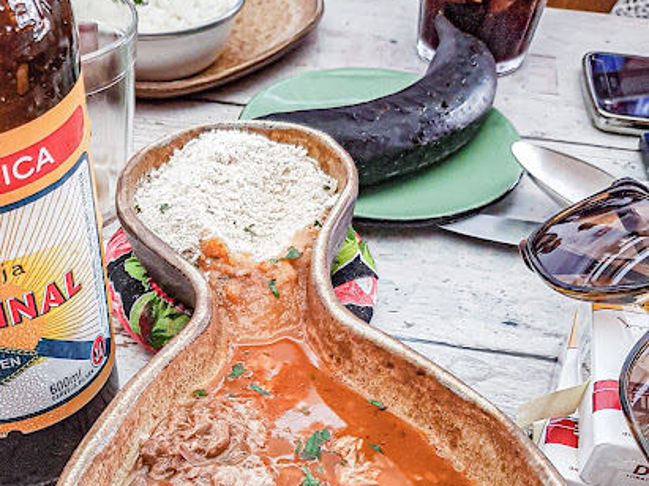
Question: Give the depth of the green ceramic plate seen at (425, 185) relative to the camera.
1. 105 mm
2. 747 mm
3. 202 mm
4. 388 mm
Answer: 2. 747 mm

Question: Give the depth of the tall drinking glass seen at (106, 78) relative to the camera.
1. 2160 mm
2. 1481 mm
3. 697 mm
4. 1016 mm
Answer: 3. 697 mm

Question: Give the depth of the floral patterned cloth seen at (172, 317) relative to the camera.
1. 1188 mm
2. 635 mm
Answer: 2. 635 mm

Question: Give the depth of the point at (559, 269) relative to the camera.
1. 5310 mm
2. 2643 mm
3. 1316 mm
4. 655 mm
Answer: 4. 655 mm

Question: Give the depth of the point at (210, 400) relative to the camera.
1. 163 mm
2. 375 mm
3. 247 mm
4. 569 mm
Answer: 4. 569 mm

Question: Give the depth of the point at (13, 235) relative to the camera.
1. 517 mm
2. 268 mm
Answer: 1. 517 mm

